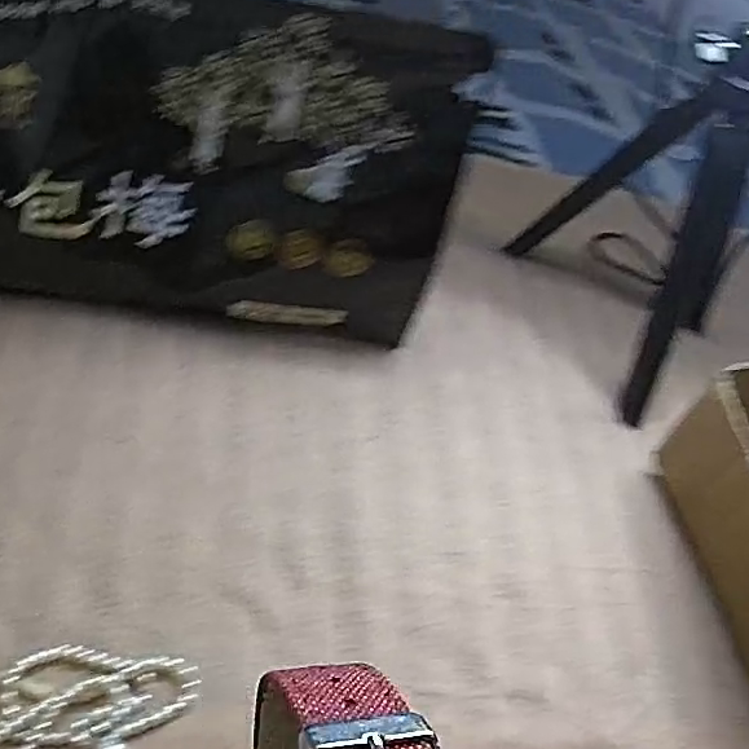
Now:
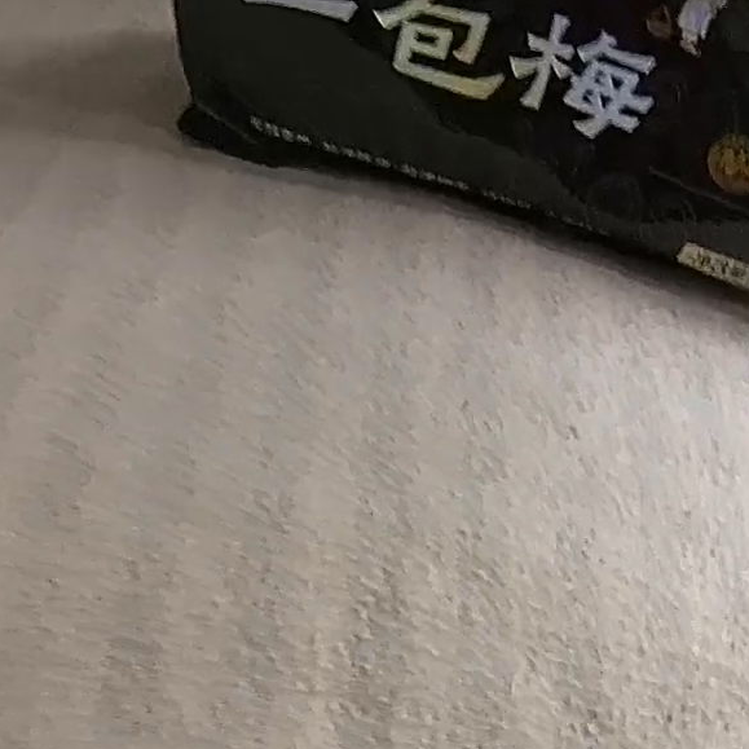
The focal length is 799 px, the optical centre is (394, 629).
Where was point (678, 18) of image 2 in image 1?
[190, 154]
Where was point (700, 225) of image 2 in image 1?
[246, 286]
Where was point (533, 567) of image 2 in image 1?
[82, 519]
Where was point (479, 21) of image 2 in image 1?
[75, 187]
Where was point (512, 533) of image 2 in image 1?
[73, 502]
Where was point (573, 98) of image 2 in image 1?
[136, 224]
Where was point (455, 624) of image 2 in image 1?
[30, 553]
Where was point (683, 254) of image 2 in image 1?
[233, 309]
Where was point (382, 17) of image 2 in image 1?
[12, 200]
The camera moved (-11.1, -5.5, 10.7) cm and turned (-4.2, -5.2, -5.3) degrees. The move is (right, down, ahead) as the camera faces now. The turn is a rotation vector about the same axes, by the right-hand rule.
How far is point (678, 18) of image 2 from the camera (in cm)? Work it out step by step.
Match in image 1: (190, 154)
Lens distortion: too large to triangulate
Depth by eye ≈ 15.2 cm
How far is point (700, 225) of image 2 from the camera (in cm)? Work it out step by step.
Match in image 1: (246, 286)
Lens distortion: too large to triangulate
Depth by eye ≈ 19.9 cm
